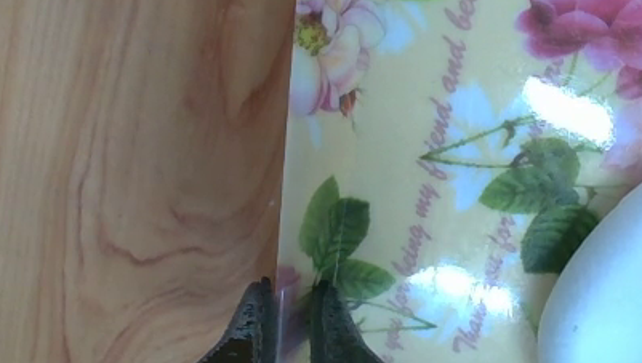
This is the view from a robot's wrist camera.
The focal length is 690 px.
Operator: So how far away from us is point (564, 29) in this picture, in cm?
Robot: around 11.9 cm
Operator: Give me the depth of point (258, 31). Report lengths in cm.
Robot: around 12.8 cm
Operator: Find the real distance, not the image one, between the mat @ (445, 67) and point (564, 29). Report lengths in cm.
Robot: around 2.0 cm
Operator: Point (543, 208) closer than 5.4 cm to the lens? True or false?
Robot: false
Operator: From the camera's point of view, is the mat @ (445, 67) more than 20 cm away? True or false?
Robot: false
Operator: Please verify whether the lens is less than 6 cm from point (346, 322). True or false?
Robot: false
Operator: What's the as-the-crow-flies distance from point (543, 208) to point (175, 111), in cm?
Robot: around 7.4 cm
